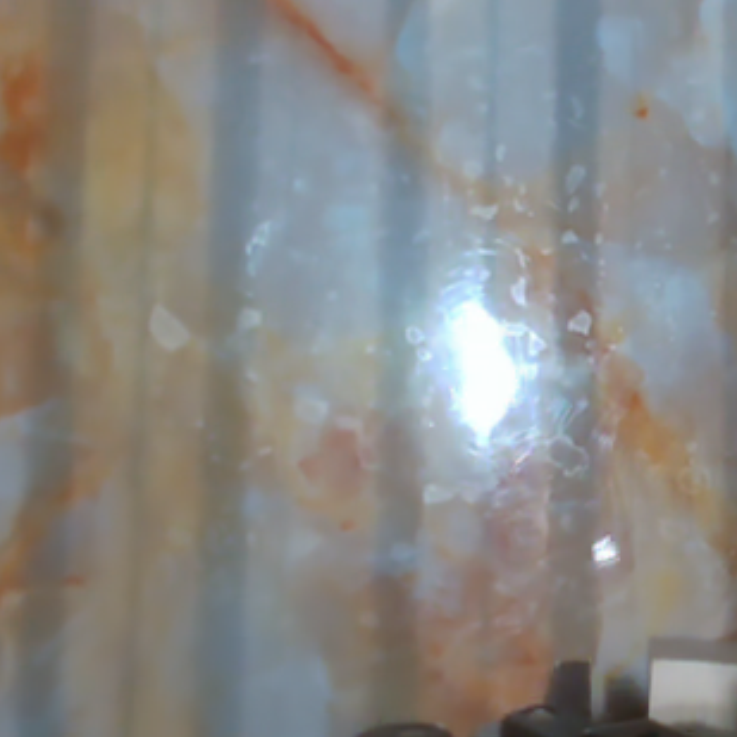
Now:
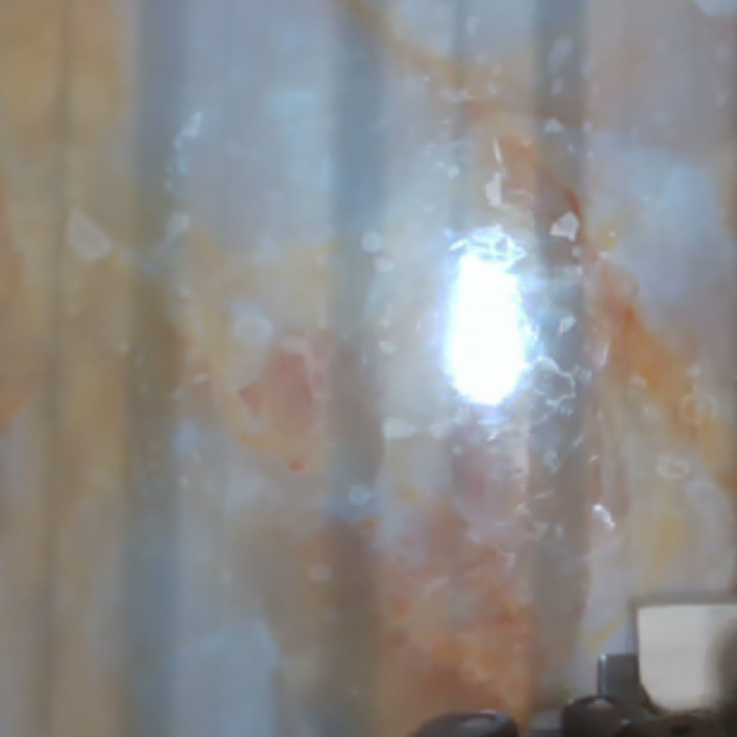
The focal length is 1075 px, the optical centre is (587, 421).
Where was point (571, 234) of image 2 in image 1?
[585, 330]
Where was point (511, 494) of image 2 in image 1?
[532, 552]
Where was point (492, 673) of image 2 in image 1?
[515, 708]
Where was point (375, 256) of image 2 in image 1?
[417, 347]
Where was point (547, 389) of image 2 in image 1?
[564, 462]
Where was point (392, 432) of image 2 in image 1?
[430, 498]
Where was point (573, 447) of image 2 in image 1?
[586, 511]
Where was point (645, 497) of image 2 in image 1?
[647, 556]
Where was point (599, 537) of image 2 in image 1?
[609, 590]
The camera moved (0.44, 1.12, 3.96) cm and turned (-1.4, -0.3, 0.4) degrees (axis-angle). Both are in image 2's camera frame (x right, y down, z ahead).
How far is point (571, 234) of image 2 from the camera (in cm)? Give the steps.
Same point in image 1: (585, 330)
Lens distortion: small
With the camera's turn undone = (585, 330) rotated by (1.4, 0.3, -0.4) degrees = (590, 303)
Disparity in y = 303 − 234 = 69 px
Pixels from centre = 303 − 421 = -118 px
Depth = (focal length × move down − pixels from centre × move ahead) ÷ disparity = (1075 × 1.12 − (-118) × 3.96) ÷ 69 = (1204 − (-467.28)) ÷ 69 = 1671.28 ÷ 69 = 24.2 cm
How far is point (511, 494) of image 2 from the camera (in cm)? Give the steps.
Same point in image 1: (532, 552)
Lens distortion: small
With the camera's turn undone = (532, 552) rotated by (1.4, 0.3, -0.4) degrees = (539, 526)
Disparity in y = 526 − 494 = 32 px
Pixels from centre = 526 − 421 = 105 px
Depth = (focal length × move down − pixels from centre × move ahead) ÷ disparity = (1075 × 1.12 − 105 × 3.96) ÷ 32 = (1204 − 415.8) ÷ 32 = 788.2 ÷ 32 = 24.6 cm
